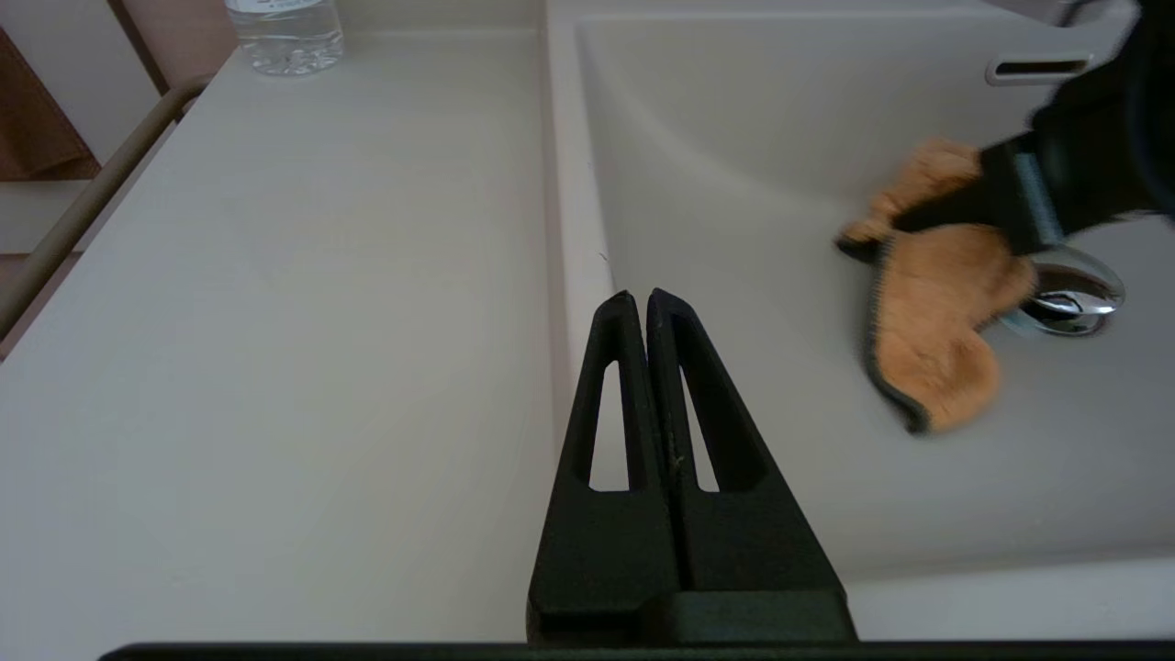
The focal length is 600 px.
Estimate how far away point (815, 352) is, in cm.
33.8
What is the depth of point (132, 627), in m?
0.190
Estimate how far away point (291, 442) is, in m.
0.233
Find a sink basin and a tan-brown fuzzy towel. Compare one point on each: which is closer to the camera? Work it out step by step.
Sink basin: pixel (744, 108), depth ≈ 37.7 cm
Tan-brown fuzzy towel: pixel (952, 278), depth ≈ 30.7 cm
Depths: 30.7 < 37.7
Closer to the camera: tan-brown fuzzy towel
